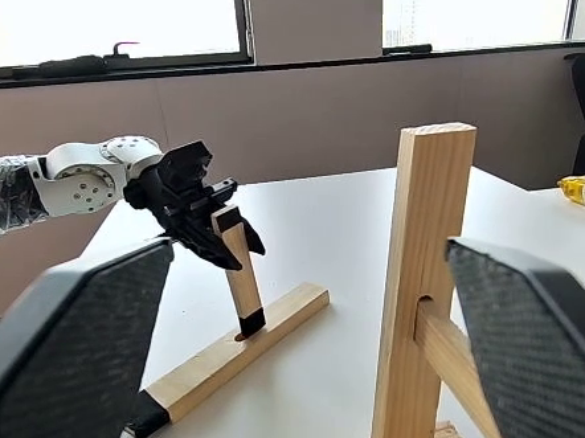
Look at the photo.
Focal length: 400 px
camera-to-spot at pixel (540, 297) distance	0.064 metres.
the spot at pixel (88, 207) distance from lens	0.410 metres.
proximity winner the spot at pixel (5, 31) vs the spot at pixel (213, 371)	The spot at pixel (213, 371).
